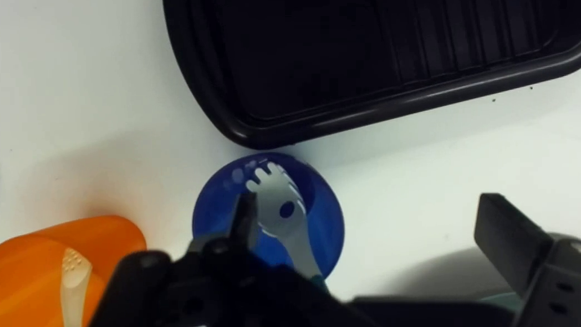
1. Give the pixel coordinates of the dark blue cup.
(325, 225)
